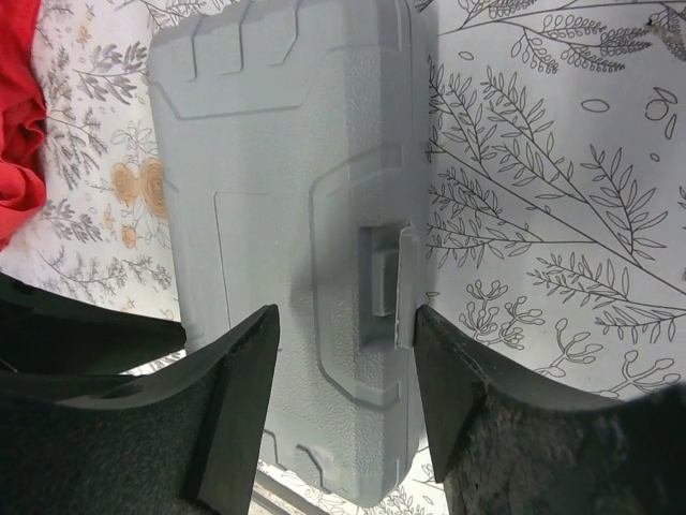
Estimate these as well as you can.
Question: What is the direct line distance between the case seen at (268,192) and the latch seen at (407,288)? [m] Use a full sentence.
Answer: In the real scene, the case seen at (268,192) and the latch seen at (407,288) are separated by 0.061 metres, point to point.

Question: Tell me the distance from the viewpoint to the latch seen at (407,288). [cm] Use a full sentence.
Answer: The latch seen at (407,288) is at a depth of 13.7 centimetres.

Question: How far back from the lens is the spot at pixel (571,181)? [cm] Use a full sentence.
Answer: In this image, the depth of the spot at pixel (571,181) is roughly 14.1 centimetres.

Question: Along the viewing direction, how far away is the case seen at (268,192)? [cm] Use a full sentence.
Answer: The range from the camera to the case seen at (268,192) is 15.2 centimetres.

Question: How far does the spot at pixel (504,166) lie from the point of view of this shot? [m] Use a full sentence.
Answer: The spot at pixel (504,166) appears at a camera distance of 0.152 metres.

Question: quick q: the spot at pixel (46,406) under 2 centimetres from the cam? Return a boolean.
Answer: False

